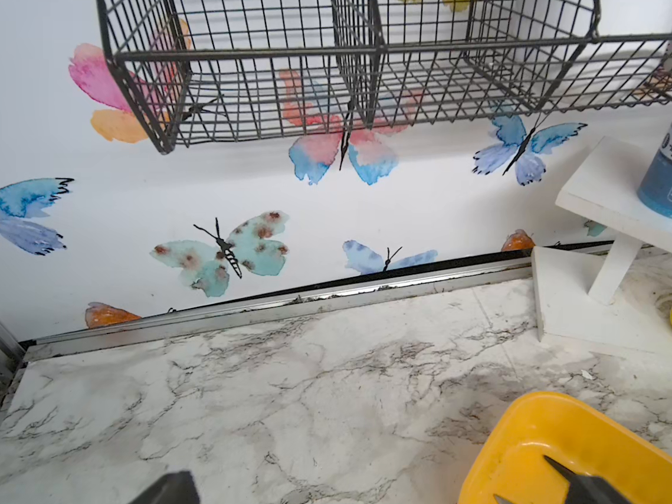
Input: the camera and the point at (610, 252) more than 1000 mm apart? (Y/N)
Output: N
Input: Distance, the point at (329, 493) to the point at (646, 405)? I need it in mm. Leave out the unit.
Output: 331
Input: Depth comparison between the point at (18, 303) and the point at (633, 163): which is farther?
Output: point at (18, 303)
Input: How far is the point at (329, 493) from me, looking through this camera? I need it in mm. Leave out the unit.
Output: 339
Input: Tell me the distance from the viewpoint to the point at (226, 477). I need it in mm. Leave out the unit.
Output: 356
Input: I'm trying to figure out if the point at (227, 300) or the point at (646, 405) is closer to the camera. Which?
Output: point at (646, 405)
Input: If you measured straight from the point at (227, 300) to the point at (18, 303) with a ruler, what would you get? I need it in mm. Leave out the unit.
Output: 209
